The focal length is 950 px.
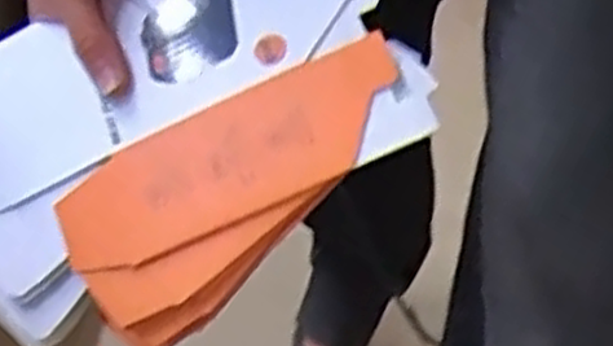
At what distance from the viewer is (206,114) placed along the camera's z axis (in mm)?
467

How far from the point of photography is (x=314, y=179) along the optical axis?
0.448 meters

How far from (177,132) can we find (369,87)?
0.315 feet

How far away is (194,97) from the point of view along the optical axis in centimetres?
47.1

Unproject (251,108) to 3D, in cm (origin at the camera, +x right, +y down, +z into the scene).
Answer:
(-2.7, -3.2, 46.5)

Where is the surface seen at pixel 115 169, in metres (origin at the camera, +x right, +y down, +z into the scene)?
(-0.096, -0.002, 0.472)

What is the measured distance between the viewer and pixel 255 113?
46.3 centimetres

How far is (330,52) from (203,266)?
0.397ft

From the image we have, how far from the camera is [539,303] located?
57.5 cm

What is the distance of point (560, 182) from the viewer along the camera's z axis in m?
0.515

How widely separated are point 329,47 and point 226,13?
0.057m

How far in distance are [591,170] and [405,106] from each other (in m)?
0.116

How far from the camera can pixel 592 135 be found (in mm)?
499

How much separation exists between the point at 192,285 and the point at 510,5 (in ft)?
0.819

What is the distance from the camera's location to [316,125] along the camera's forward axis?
17.96 inches

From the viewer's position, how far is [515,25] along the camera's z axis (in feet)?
1.800

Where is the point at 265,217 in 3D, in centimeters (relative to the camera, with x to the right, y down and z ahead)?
(-2.0, 2.1, 45.2)

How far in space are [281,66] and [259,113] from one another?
27 millimetres
